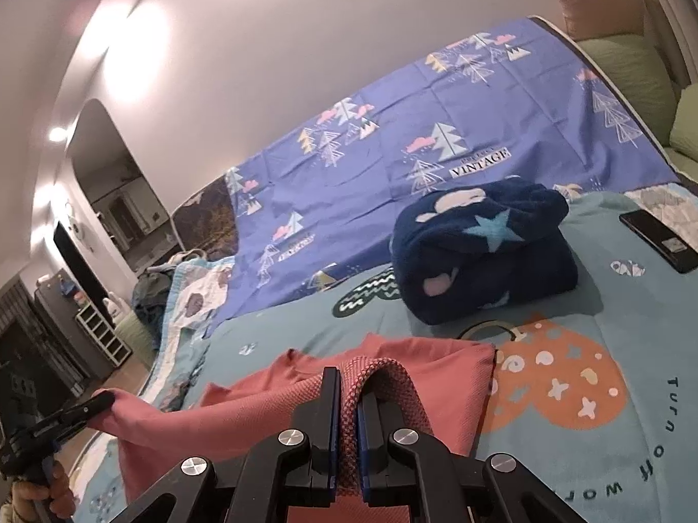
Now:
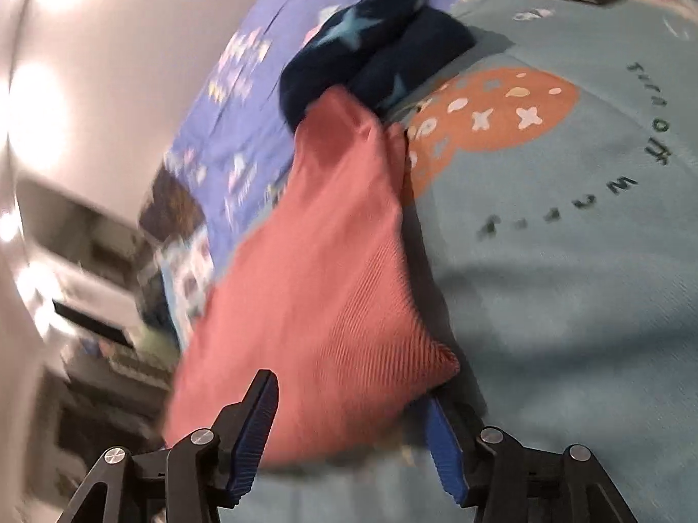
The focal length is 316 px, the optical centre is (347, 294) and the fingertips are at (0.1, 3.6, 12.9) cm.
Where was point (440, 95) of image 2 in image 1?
[533, 334]
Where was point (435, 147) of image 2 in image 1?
[515, 390]
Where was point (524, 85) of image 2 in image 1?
[596, 370]
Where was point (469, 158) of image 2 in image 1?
[536, 419]
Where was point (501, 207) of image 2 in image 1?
[544, 474]
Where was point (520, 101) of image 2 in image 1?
[588, 388]
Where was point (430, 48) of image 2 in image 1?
[543, 281]
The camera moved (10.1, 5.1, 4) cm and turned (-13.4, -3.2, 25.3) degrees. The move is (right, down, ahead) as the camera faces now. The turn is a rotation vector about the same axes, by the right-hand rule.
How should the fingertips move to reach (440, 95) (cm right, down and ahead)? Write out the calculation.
Match in image 1: (533, 334)
Lens distortion: too large to triangulate
Estimated depth ≈ 19.5 cm
Right of the camera ≈ 7.0 cm
Down from the camera ≈ -14.9 cm
Offset = (right, down, depth) − fingertips = (7.0, -14.9, 19.5) − (0.1, 3.6, 12.9) = (6.9, -18.5, 6.6) cm
Between the fingers? no
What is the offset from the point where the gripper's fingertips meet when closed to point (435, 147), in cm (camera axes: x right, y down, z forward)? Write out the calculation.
Match in image 1: (515, 390)
Lens distortion: too large to triangulate
Estimated depth ≈ 17.3 cm
Right of the camera ≈ 5.4 cm
Down from the camera ≈ -9.0 cm
Offset = (right, down, depth) − fingertips = (5.4, -9.0, 17.3) − (0.1, 3.6, 12.9) = (5.3, -12.6, 4.4) cm
Between the fingers? no
